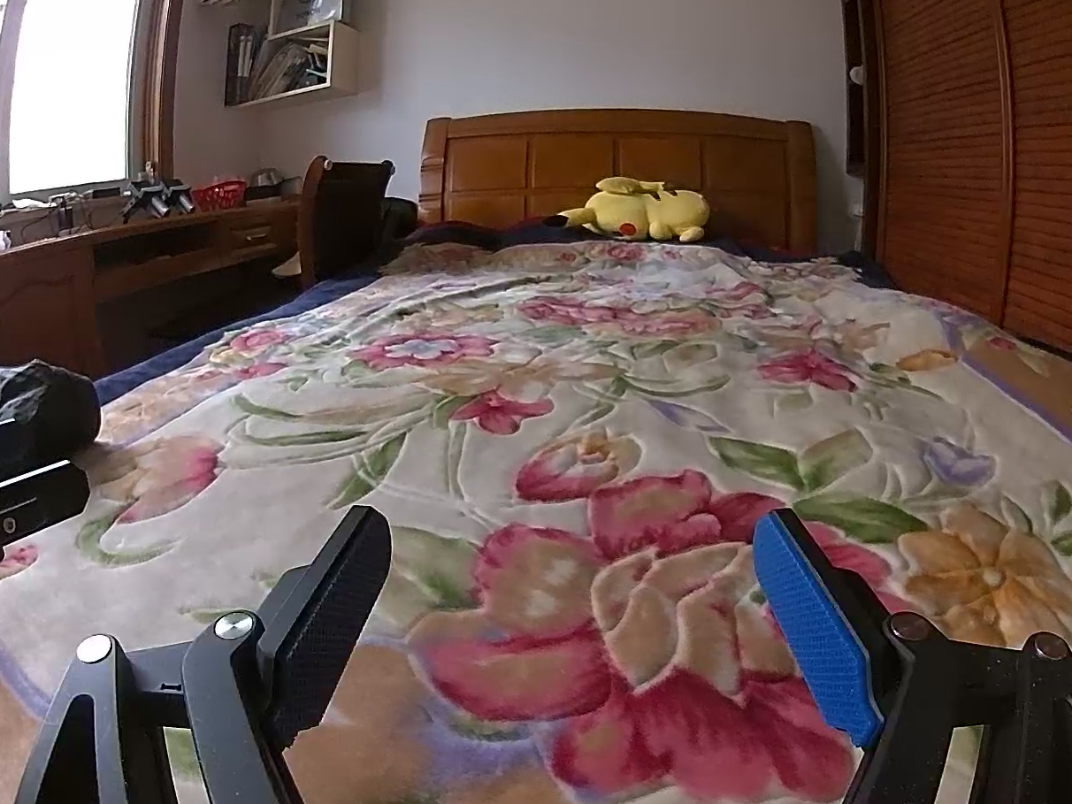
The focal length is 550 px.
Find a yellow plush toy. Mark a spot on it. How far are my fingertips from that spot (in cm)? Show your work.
Where the fingertips would meet: pixel (574, 519), depth ≈ 12.9 cm
Yellow plush toy: pixel (627, 207), depth ≈ 161.0 cm
Forward = object depth − fingertip depth = 161.0 − 12.9 = 148.1 cm
Right of the fingertips ≈ 17.4 cm
Down from the fingertips ≈ -52.5 cm
Distance = √(forward² + right² + down²) = √(148.1² + 17.4² + (-52.5)²) = 158.1 cm
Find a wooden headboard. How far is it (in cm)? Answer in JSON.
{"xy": [494, 172], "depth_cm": 183.7}
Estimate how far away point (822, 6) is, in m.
1.568
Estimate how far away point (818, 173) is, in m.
1.769
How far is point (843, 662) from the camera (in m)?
0.069
